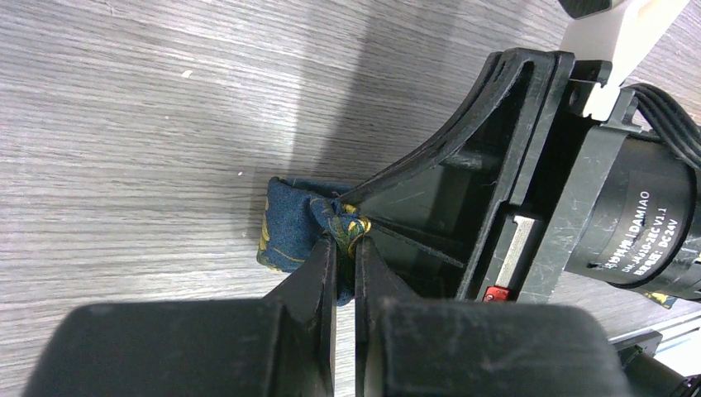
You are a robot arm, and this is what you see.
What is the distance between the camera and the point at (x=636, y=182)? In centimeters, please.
about 11.5 cm
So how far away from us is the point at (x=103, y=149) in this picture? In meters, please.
about 0.132 m
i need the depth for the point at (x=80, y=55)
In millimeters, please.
about 120 mm
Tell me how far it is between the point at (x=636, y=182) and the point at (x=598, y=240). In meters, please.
about 0.022 m
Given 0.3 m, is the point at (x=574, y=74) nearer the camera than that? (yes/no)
yes
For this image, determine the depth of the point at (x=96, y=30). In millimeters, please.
about 120 mm
